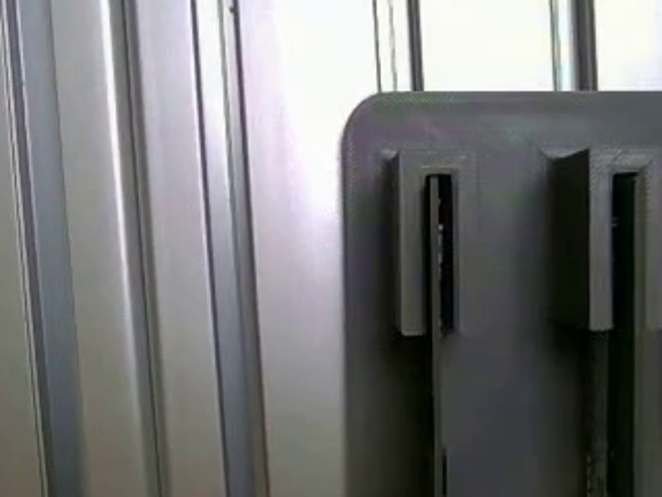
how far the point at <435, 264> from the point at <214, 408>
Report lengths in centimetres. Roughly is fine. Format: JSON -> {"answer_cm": 6}
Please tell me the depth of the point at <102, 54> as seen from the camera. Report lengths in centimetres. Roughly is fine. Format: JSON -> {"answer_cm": 18}
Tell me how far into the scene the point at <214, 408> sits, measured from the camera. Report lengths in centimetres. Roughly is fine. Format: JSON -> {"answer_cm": 18}
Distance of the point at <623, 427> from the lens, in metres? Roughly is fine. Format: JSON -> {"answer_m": 0.15}
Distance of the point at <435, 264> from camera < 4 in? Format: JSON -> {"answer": false}
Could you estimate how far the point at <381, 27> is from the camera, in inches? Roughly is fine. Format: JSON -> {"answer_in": 7}
